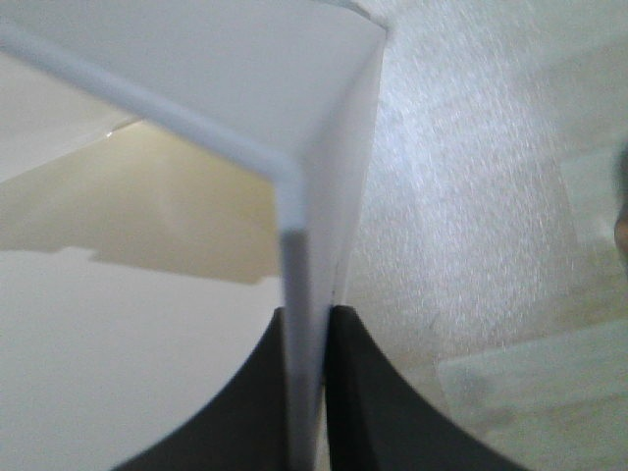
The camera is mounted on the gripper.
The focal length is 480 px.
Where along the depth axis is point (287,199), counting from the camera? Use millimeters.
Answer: 61 millimeters.
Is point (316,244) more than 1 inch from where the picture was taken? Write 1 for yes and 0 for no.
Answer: 1
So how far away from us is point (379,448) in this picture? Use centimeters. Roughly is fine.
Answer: 6 centimeters.
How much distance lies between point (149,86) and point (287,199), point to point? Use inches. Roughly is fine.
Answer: 1 inch.
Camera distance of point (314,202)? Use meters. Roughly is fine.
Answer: 0.07 meters.
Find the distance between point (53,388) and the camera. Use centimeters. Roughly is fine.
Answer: 23 centimeters.
